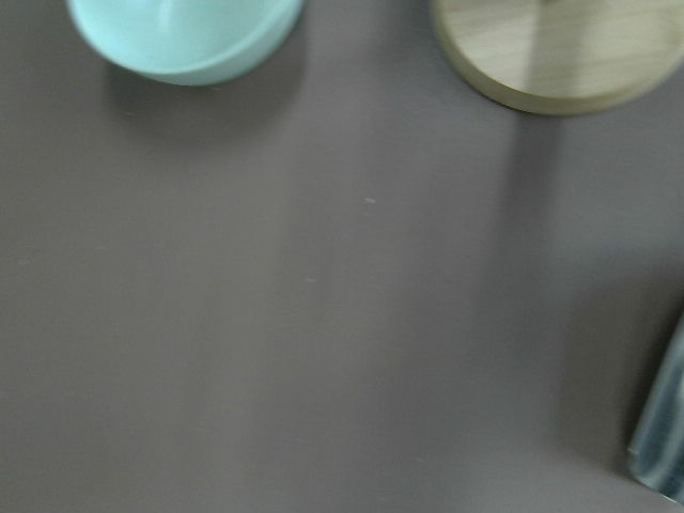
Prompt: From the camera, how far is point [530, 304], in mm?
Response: 270 millimeters

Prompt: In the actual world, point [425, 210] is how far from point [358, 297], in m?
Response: 0.064 meters

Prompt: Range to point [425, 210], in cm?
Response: 28.4 centimeters

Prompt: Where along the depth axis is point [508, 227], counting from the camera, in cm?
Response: 27.6 centimeters

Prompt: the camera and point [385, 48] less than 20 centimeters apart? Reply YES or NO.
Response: NO

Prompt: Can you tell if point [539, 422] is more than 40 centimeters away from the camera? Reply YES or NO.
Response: NO

